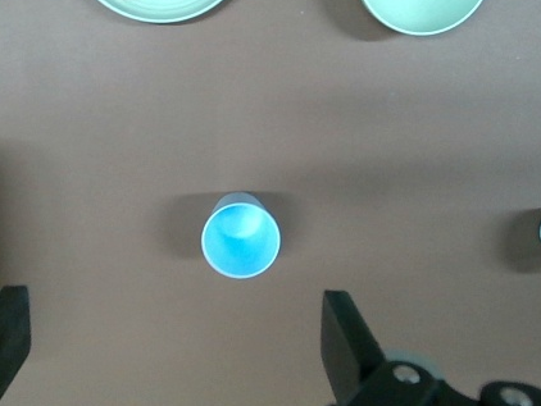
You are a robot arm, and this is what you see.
Before the grasp: does the bright-blue-inside cup at (x=242, y=236) fit within a 40 millimetres grip aperture?
no

I'd like the distance from the camera to the bright-blue-inside cup at (x=242, y=236). No need to be exact. Spell it out.
five hundred sixty-four millimetres

